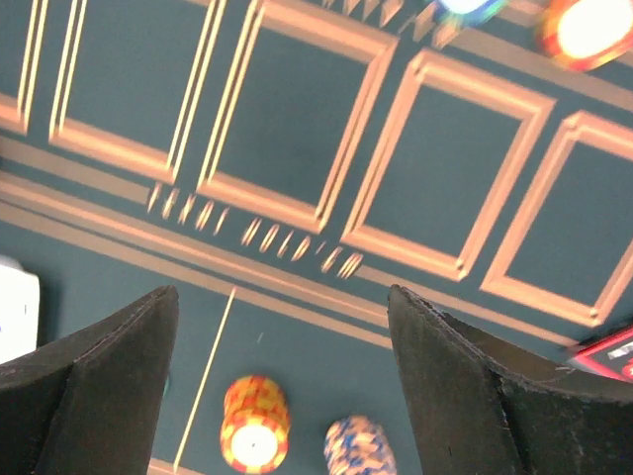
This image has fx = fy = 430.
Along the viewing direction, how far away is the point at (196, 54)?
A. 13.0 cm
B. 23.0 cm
B.
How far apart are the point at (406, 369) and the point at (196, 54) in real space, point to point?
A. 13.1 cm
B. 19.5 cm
B.
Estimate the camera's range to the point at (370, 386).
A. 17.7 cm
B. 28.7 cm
B.
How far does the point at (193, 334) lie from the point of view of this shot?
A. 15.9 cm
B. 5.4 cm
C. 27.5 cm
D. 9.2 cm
C.
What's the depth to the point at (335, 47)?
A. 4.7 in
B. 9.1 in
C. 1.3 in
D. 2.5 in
B.
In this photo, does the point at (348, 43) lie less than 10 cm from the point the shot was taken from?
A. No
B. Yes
A.
